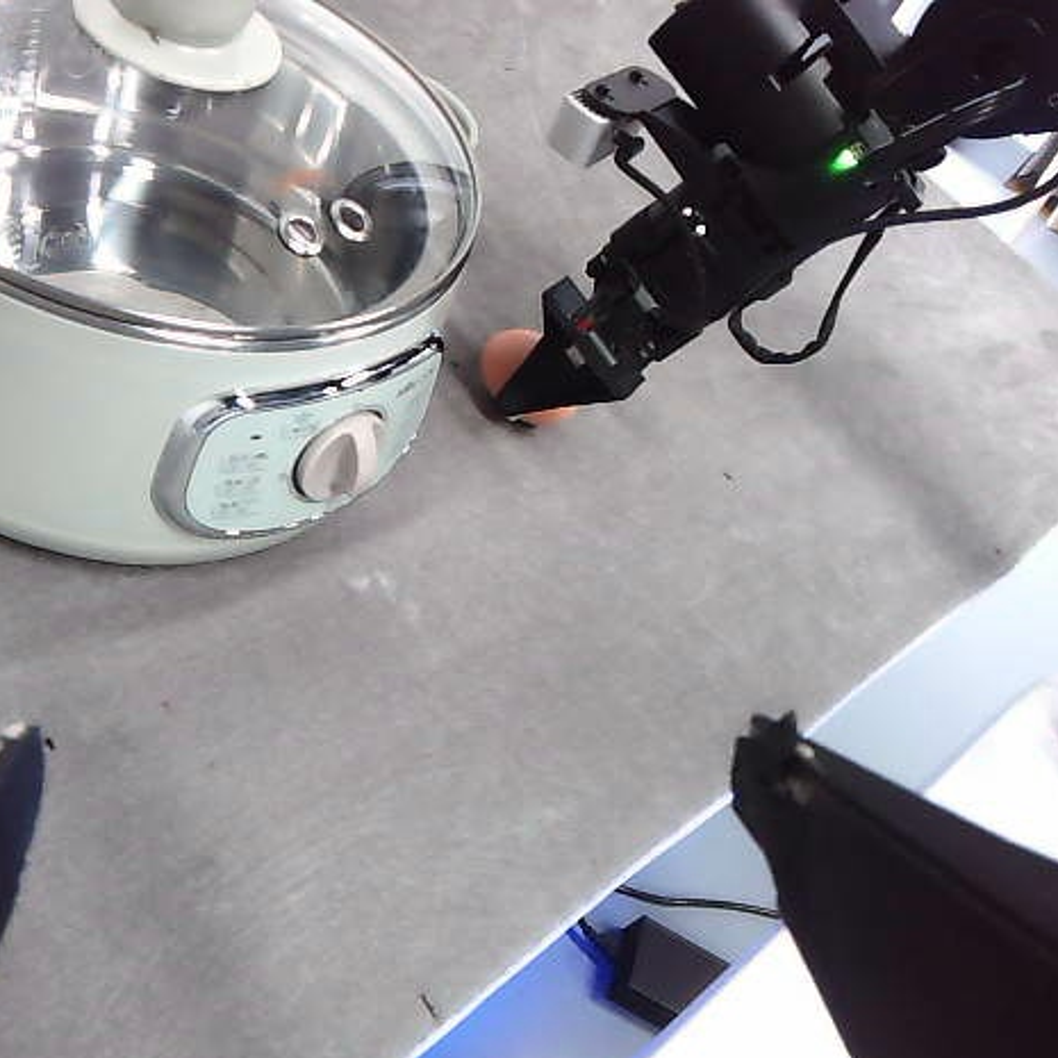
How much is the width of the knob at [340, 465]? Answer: My estimate is 3.4 cm.
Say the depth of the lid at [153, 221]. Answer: Its depth is about 47.2 cm.
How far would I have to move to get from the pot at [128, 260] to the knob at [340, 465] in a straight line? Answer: roughly 19.2 cm
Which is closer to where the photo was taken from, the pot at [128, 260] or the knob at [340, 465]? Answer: The knob is the nearer one.
